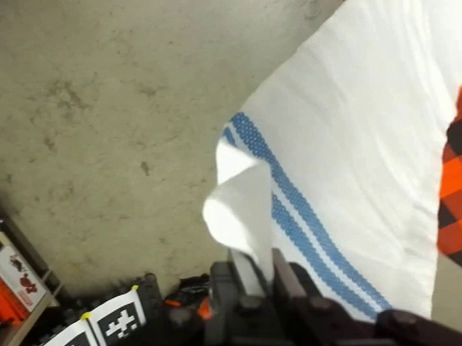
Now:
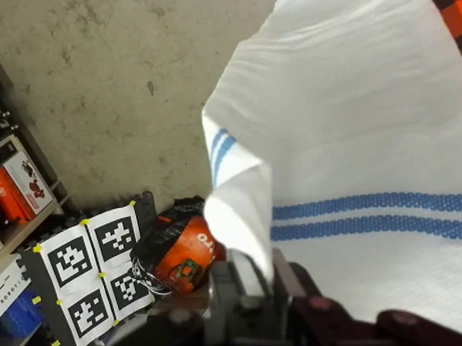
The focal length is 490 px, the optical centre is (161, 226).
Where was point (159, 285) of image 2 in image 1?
out of view
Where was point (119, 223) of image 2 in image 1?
[122, 310]
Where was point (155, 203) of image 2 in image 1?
[159, 285]
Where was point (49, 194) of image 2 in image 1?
[42, 287]
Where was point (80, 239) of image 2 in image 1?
[83, 335]
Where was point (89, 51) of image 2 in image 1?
[74, 136]
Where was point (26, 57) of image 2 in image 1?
[5, 146]
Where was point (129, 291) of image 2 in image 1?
out of view
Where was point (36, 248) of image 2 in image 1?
out of view
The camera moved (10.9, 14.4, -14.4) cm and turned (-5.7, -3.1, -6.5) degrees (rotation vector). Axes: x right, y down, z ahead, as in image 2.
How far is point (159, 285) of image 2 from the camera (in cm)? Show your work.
In image 1: out of view, so can't triangulate
Depth ≈ 203.4 cm
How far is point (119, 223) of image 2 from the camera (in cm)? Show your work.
In image 1: (122, 310)
Lens distortion: small
With the camera's turn undone = (122, 310) rotated by (5.7, 3.1, 6.5) degrees = (142, 257)
Shift in y = 257 − 223 = 34 px
Pixels from centre = 257 − 226 = 31 px
Depth = (focal length × move down − pixels from centre × move ahead) / shift = (490 × 14.4 − 31 × (-14.4)) / 34 = (7056 − (-446.4)) / 34 = 7502.4 / 34 = 220.7 cm
